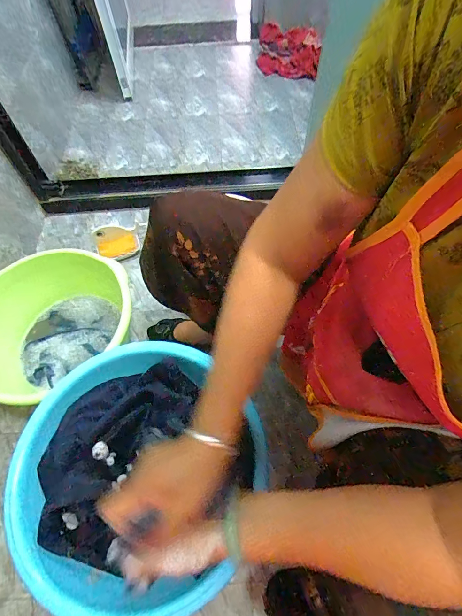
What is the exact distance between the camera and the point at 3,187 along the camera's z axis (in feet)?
2.914

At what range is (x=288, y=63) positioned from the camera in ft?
4.854

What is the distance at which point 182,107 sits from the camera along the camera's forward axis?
133.3cm

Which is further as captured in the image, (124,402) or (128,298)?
(128,298)

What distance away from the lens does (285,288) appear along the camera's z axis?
35.6 centimetres

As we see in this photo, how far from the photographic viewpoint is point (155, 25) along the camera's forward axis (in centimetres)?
159.0

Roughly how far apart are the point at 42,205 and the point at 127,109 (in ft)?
1.966

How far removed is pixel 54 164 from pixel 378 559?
133.6 centimetres

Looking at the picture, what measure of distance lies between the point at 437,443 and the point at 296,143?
115.5 centimetres

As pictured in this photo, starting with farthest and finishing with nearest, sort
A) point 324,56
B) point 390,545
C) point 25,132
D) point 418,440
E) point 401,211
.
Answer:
point 324,56 > point 25,132 > point 418,440 > point 390,545 > point 401,211

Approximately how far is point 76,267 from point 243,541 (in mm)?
803

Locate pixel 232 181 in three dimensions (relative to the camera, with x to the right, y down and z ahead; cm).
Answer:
(0.5, -41.2, 105.6)

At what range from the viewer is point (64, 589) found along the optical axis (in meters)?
0.395

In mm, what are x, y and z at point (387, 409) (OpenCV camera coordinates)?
(194, 126, 402)

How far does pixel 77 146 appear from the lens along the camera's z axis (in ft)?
4.002

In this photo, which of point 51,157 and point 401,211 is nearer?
point 401,211

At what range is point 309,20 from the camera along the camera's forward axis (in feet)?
5.120

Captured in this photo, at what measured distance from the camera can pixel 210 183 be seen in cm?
104.6

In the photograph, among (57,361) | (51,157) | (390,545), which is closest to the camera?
(390,545)

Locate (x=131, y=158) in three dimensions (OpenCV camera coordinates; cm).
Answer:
(-37.4, -56.0, 121.1)

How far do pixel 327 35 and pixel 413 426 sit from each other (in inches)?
72.68

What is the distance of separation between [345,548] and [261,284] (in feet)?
0.820

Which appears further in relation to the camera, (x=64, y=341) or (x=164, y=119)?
(x=164, y=119)
